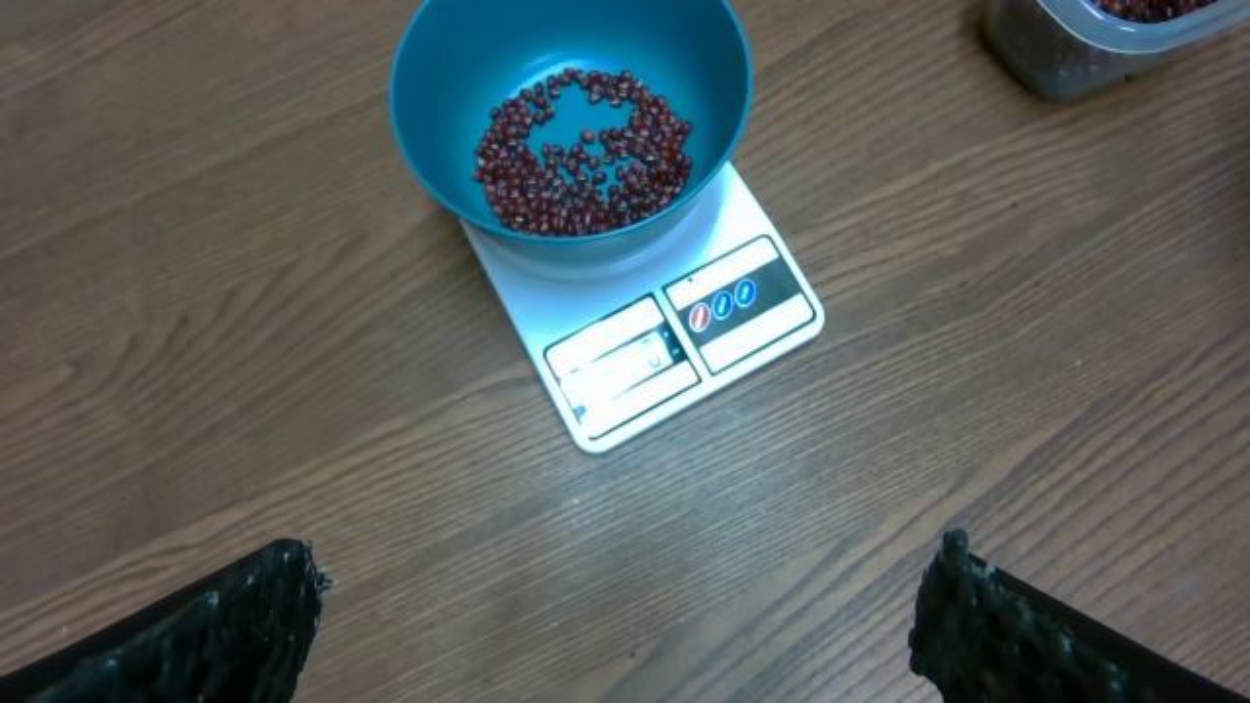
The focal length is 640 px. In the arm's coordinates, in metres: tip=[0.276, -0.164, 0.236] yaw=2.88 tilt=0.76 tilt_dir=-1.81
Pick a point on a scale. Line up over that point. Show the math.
Scale: pixel (649, 325)
Where the gripper would land: (635, 561)
Offset right in the picture ≈ 0.007 m
Offset up in the picture ≈ 0.122 m
Picture right, in the arm's axes = (cos(yaw), sin(yaw)) = (cos(2.88), sin(2.88)) = (-0.966, 0.259)
Picture up, in the arm's axes = (-sin(yaw), cos(yaw)) = (-0.259, -0.966)
Move = offset right · picture right + offset up · picture up = 0.007 · (-0.966, 0.259) + 0.122 · (-0.259, -0.966) = (-0.038, -0.116) m
Target = tip + move = (0.276, -0.164) + (-0.038, -0.116) = (0.238, -0.280) m
Distance to move = √((-0.038)² + (-0.116)²) = 0.122 m
Lined up already (within 0.02 m)? 0.122 ≥ 0.02, so no
